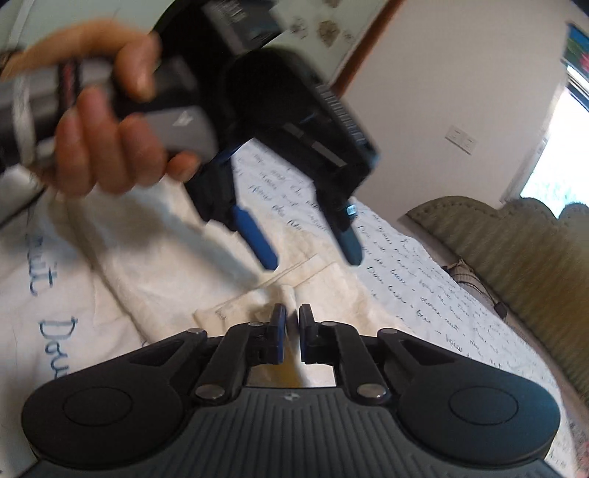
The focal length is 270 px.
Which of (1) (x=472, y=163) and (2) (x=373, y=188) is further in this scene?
(2) (x=373, y=188)

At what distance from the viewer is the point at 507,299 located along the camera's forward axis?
1.146m

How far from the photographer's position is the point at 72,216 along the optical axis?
0.170m

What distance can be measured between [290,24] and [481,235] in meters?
1.385

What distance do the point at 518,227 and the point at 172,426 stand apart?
1582 mm

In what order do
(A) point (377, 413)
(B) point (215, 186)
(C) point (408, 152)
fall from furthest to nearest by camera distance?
(C) point (408, 152), (B) point (215, 186), (A) point (377, 413)

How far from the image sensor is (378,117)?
141.5 centimetres

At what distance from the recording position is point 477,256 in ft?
4.003

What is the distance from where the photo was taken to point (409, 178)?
1390mm

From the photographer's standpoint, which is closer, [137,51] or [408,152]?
[137,51]

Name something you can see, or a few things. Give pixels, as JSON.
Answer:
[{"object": "pants", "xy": [177, 279]}]

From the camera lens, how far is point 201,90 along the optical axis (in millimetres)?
112

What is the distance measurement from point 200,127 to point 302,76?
57 millimetres

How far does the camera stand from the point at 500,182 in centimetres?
113.7

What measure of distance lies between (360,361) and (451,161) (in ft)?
5.037

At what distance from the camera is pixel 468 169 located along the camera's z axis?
3.997 ft

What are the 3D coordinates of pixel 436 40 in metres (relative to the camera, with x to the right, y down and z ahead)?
(0.858, -1.254, 1.132)

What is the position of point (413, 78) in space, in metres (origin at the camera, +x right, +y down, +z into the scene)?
(0.694, -0.988, 1.263)
